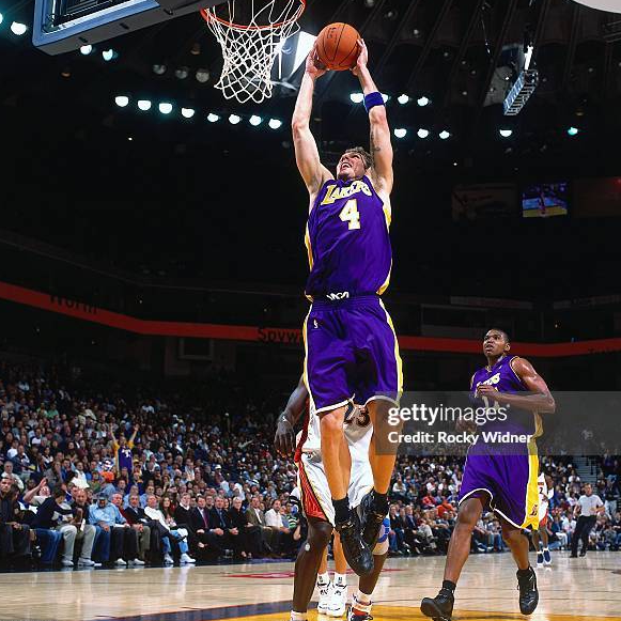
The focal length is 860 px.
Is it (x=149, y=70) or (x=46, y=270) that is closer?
(x=149, y=70)

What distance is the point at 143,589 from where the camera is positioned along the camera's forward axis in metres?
8.36

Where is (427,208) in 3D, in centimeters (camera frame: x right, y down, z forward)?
(445, -388, 3299)

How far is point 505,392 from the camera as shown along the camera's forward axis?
659 centimetres

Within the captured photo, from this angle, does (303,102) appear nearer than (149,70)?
Yes

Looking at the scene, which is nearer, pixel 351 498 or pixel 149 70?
pixel 351 498

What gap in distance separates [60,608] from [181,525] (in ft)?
26.1

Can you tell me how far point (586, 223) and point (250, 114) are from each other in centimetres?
1686

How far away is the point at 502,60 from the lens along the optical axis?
2050 centimetres

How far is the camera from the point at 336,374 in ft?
14.4

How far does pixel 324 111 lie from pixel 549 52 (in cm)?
566

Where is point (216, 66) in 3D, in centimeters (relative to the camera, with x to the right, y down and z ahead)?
(-211, -546, 1940)

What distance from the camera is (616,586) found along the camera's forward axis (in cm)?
986

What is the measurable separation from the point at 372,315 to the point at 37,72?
587 inches

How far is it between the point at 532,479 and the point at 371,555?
2.87 m

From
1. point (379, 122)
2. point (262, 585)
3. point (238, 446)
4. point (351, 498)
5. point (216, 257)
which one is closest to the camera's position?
point (379, 122)

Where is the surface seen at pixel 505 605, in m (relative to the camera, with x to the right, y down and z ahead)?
(1.63, 2.47, 7.21)

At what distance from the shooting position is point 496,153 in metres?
26.2

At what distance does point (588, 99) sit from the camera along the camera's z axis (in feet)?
72.3

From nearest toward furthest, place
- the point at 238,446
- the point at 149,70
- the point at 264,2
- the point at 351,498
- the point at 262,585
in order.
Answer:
1. the point at 351,498
2. the point at 262,585
3. the point at 264,2
4. the point at 149,70
5. the point at 238,446

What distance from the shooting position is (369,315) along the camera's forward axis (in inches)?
176

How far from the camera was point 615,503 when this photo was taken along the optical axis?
83.5 ft

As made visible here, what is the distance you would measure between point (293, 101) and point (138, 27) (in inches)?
576
